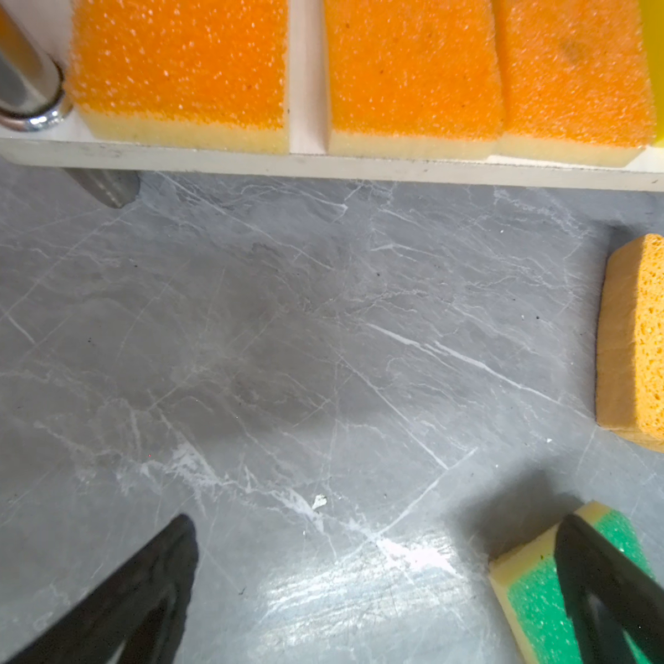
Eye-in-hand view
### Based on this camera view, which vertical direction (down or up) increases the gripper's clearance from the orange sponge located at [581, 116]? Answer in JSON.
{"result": "down"}

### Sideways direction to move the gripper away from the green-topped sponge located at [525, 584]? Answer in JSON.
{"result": "left"}

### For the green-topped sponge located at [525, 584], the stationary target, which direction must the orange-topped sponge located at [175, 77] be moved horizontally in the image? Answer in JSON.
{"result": "right"}

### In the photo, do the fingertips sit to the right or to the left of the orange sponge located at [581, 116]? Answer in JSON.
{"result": "left"}

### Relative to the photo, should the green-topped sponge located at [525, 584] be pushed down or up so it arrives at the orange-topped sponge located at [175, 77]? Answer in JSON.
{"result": "up"}

